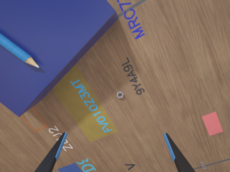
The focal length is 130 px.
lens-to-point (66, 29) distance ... 14 cm
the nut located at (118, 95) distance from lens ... 22 cm
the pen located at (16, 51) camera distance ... 14 cm
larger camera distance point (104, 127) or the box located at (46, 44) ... Point (104, 127)
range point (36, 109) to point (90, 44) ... 16 cm
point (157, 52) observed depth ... 19 cm
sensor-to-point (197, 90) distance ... 20 cm
